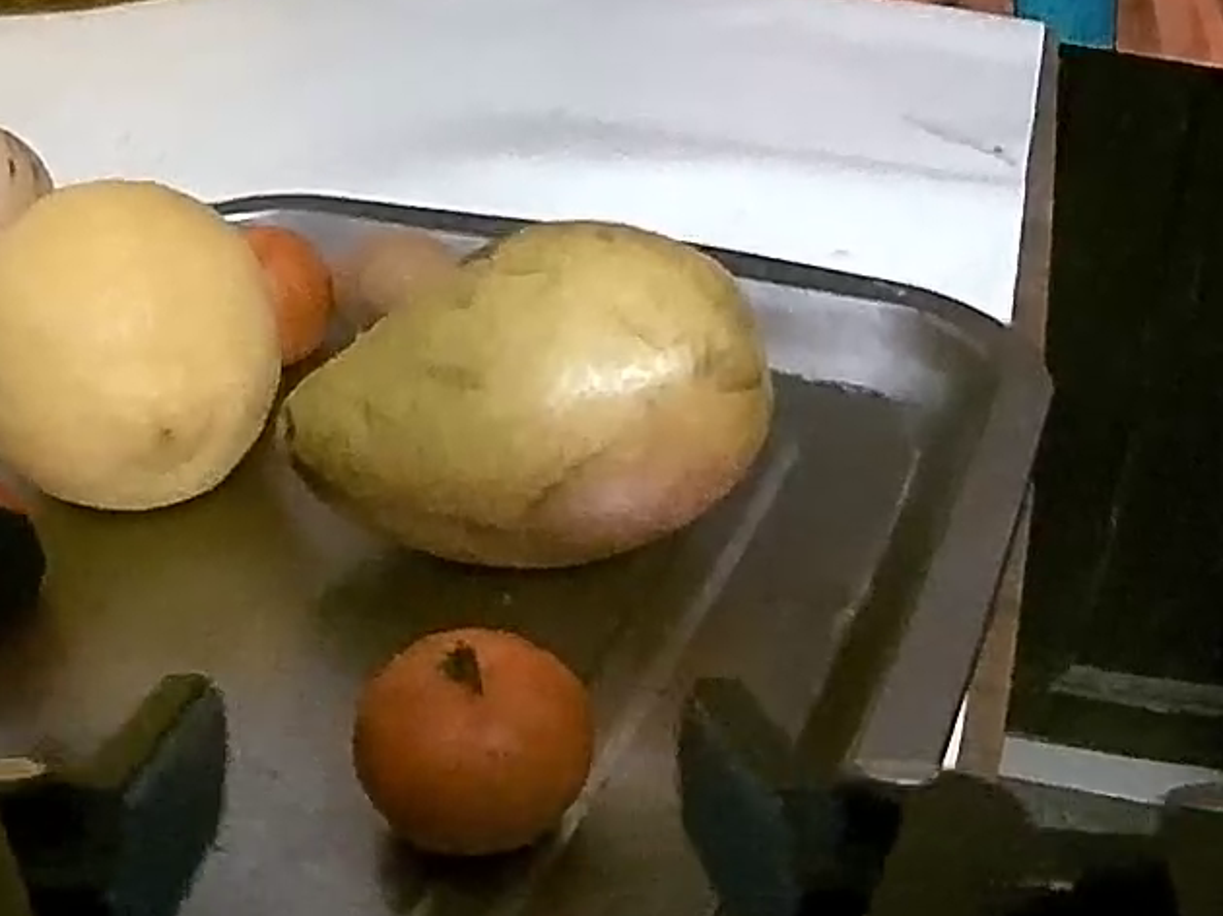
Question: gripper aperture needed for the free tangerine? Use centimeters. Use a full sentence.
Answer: Width-wise, the free tangerine comes in at 2.9 cm.

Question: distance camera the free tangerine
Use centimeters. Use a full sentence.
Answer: The distance between the lens and the free tangerine is 16.6 cm.

